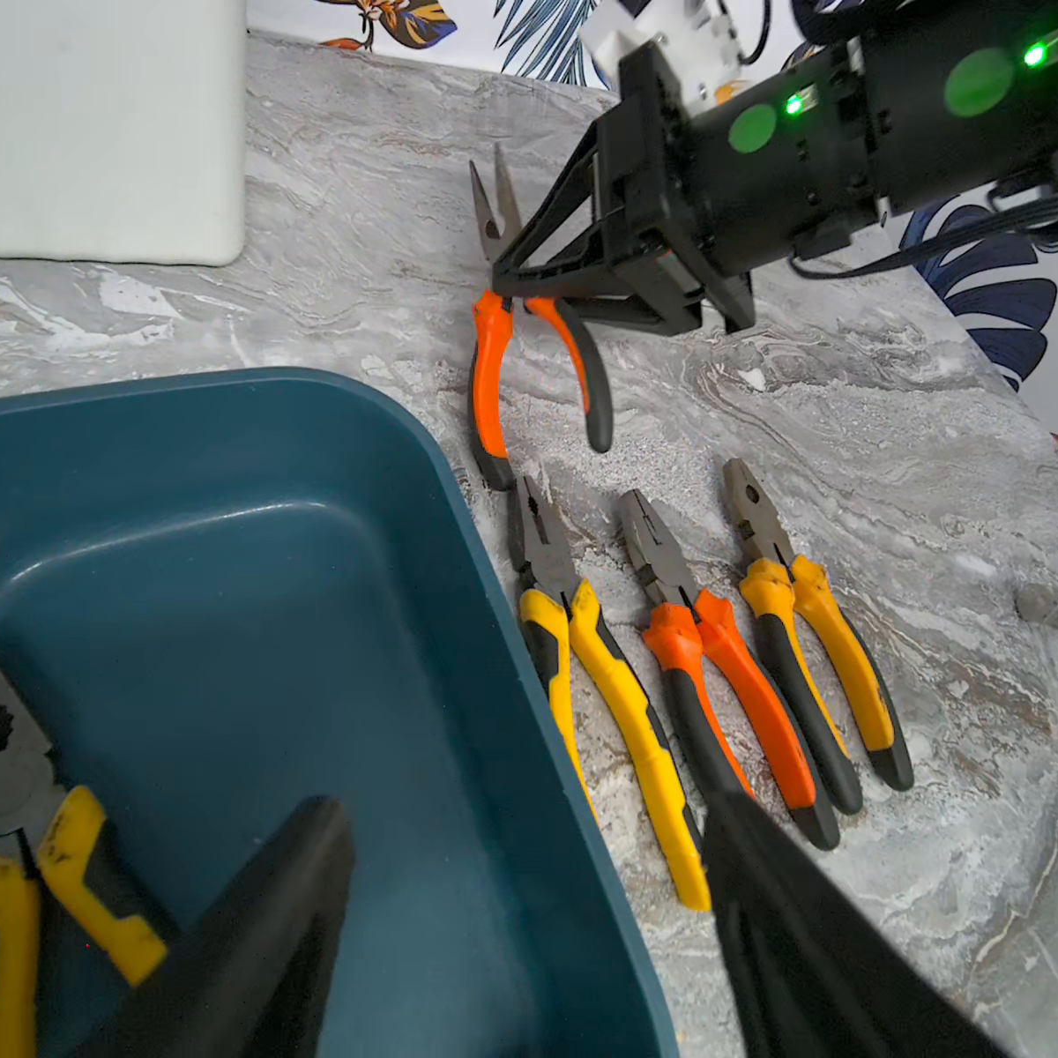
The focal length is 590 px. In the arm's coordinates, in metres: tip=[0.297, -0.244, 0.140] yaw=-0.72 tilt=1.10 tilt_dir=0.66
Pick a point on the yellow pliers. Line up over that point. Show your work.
Yellow pliers: pixel (39, 831)
Spot straight below the gripper: (397, 877)
Gap right in the image ≈ -0.099 m
Gap up in the image ≈ 0.008 m
Image right, in the arm's axes = (cos(yaw), sin(yaw)) = (cos(-0.72), sin(-0.72)) = (0.752, -0.659)
Image up, in the arm's axes = (-sin(yaw), cos(yaw)) = (0.659, 0.752)
Move = gap right * image right + gap up * image up = -0.099 * (0.752, -0.659) + 0.008 * (0.659, 0.752) = (-0.069, 0.071) m
Target = tip + move = (0.297, -0.244) + (-0.069, 0.071) = (0.228, -0.173) m
Distance to move = sqrt((-0.069)^2 + 0.071^2) = 0.099 m
Lined up to begin with (within 0.02 m)? 0.099 >= 0.02, so no
